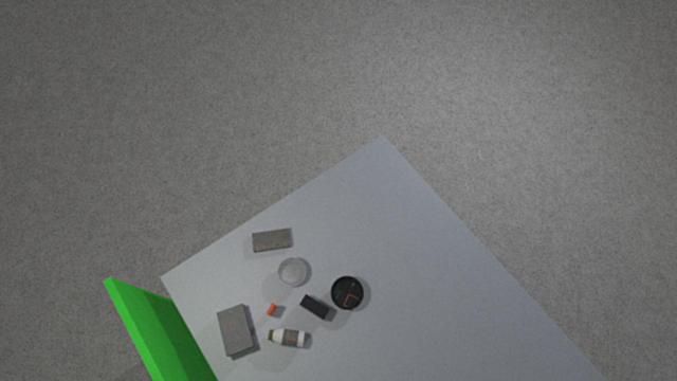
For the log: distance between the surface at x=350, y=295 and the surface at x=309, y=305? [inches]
5.4
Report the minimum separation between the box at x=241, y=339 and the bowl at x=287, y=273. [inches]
5.0
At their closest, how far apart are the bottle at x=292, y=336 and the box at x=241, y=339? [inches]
1.6
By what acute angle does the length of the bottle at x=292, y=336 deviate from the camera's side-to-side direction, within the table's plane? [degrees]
7
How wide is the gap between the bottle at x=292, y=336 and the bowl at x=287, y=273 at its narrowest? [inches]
4.9
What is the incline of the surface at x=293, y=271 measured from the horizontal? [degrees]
1
